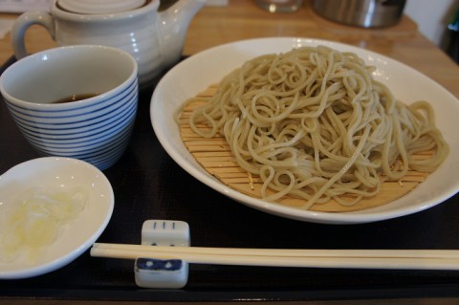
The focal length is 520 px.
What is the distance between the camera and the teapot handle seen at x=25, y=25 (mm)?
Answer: roughly 385 mm
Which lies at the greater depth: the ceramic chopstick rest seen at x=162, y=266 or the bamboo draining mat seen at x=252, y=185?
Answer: the bamboo draining mat
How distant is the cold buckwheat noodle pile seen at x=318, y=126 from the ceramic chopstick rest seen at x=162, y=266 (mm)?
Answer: roughly 149 mm
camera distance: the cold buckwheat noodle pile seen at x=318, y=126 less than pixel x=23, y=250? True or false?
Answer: false
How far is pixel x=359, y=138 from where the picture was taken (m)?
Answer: roughly 0.35 m
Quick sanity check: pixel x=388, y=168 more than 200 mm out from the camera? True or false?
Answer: true
